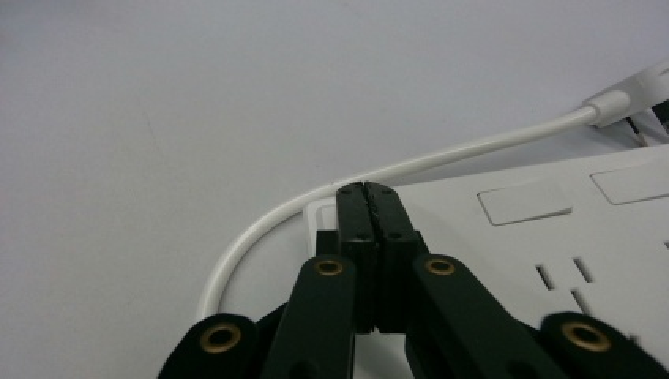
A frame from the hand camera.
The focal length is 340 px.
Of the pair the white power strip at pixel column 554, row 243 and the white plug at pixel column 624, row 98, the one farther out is the white plug.
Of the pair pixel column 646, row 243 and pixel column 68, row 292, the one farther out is pixel column 68, row 292.
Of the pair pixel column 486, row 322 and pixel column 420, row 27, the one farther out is pixel column 420, row 27.
